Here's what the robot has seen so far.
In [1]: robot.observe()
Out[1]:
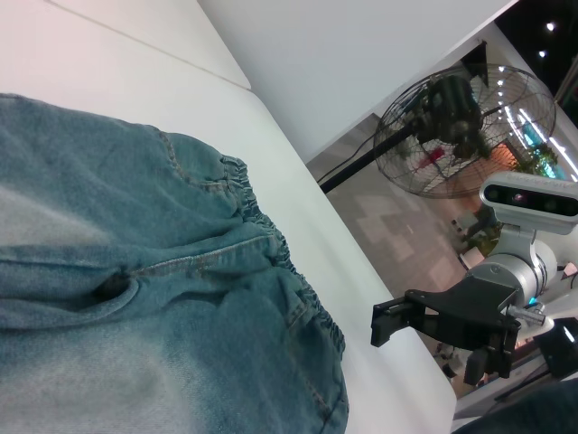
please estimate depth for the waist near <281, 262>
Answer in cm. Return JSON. {"result_cm": 53.4}
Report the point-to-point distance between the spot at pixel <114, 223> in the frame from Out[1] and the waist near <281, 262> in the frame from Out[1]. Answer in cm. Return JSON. {"result_cm": 19.3}
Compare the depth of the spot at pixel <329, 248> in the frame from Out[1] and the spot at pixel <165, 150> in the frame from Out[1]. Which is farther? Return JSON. {"result": "spot at pixel <329, 248> in the frame from Out[1]"}
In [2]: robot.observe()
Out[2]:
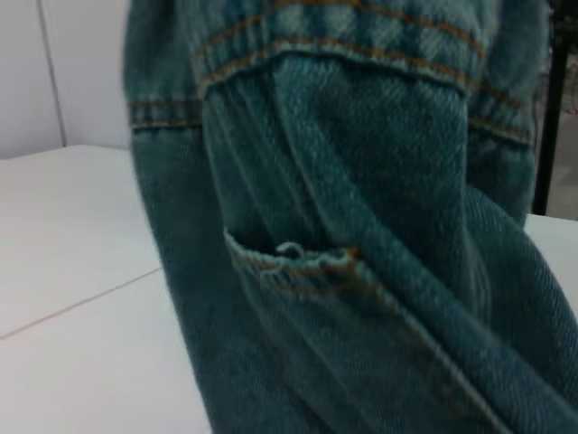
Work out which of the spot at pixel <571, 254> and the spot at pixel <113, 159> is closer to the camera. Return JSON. {"result": "spot at pixel <571, 254>"}
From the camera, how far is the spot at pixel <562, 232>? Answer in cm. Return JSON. {"result_cm": 51.0}
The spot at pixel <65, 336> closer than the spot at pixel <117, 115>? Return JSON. {"result": true}
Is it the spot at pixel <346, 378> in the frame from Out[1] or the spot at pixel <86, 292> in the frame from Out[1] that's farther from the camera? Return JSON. {"result": "spot at pixel <346, 378> in the frame from Out[1]"}
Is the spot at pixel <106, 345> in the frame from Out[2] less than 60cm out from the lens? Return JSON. {"result": true}
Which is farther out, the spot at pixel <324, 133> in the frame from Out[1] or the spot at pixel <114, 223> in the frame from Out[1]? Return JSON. {"result": "spot at pixel <324, 133> in the frame from Out[1]"}
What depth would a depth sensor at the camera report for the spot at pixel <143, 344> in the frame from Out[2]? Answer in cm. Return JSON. {"result_cm": 36.1}
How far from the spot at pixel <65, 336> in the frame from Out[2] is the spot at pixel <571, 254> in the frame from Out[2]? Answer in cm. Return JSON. {"result_cm": 39.9}
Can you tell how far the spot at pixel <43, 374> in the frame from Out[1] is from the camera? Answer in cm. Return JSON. {"result_cm": 26.5}
